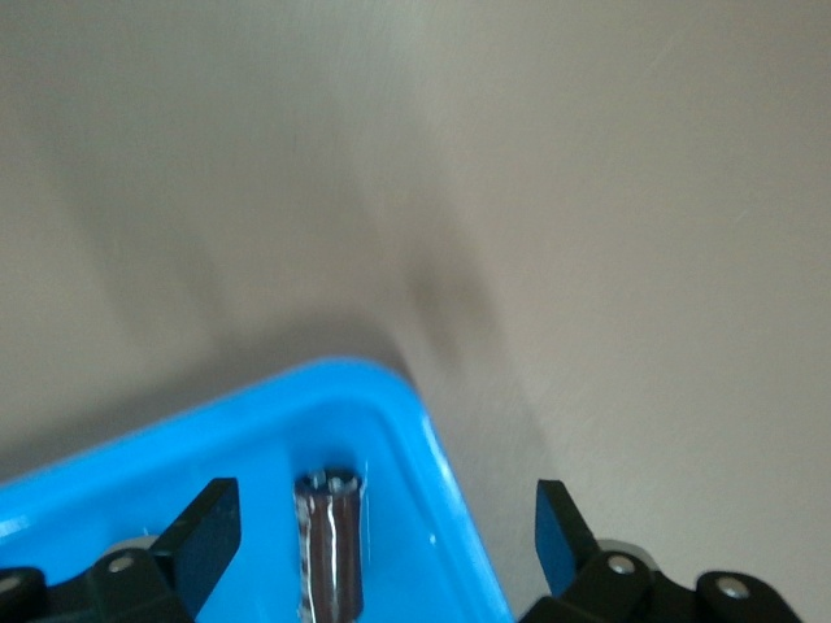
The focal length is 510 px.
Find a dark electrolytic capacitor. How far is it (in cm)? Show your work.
Pixel: (330, 552)
Opposite edges: (300, 544), (360, 544)
Size in the image = 360 - 300 = 60 px
Real size ≈ 2.5 cm
Distance from the camera = focal length · real size / size in the image = 510 · 2.5 / 60 = 21.2 cm
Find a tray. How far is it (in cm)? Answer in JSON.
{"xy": [442, 521], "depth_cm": 20.1}
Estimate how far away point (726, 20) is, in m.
0.206
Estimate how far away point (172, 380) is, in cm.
22.3
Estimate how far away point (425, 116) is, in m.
0.210
